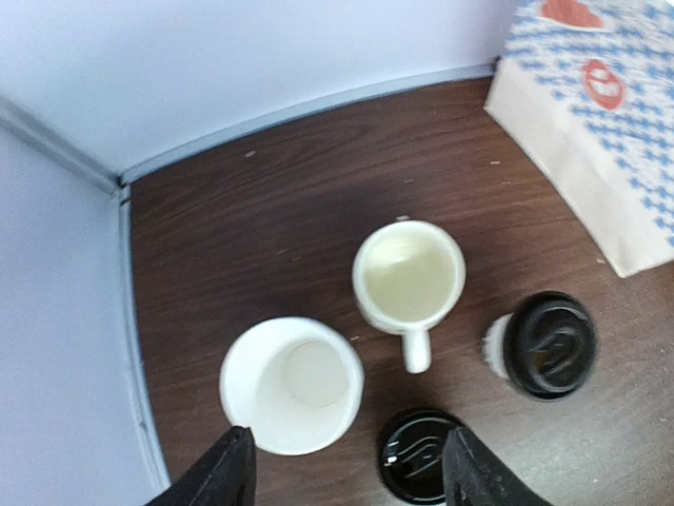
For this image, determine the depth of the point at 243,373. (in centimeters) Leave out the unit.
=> 23.5
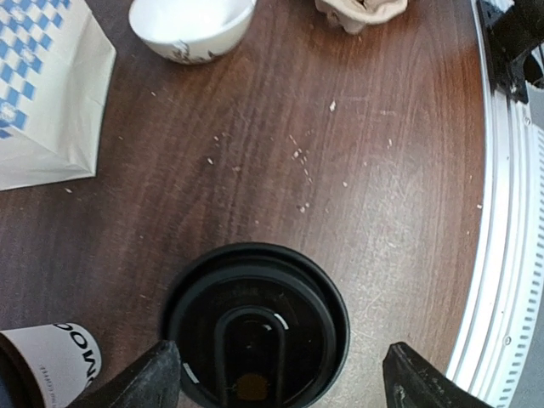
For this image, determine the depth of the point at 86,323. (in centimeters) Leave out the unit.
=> 21.5
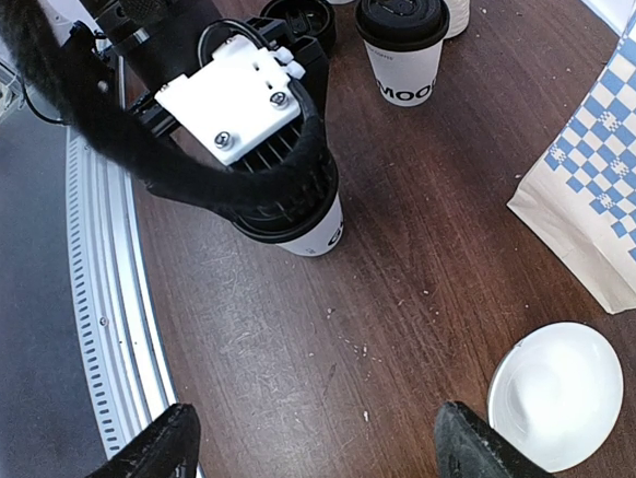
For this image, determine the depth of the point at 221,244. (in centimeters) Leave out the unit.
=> 38.6
